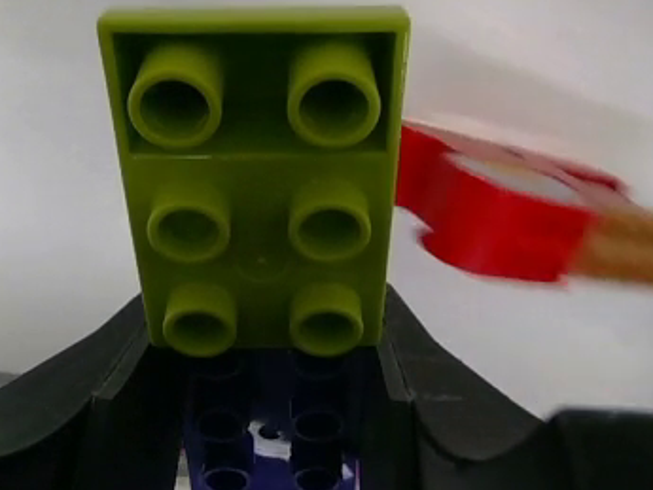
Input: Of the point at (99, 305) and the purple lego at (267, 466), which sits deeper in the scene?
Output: The point at (99, 305), by depth.
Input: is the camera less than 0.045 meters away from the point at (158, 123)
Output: no
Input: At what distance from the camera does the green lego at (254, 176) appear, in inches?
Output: Maybe 3.6 inches.
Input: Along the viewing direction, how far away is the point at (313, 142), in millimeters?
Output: About 85 millimeters.
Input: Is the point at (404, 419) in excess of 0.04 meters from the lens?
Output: yes
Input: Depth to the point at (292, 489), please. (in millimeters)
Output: The point at (292, 489) sits about 136 millimeters away.
